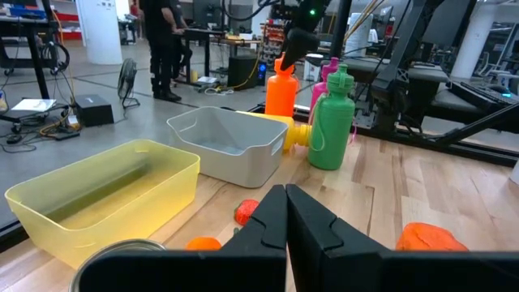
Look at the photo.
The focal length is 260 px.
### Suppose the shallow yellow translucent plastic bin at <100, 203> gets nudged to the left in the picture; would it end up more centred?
no

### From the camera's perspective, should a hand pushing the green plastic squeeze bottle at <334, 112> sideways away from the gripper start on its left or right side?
left

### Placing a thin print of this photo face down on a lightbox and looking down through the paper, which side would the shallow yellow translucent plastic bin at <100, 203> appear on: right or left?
right

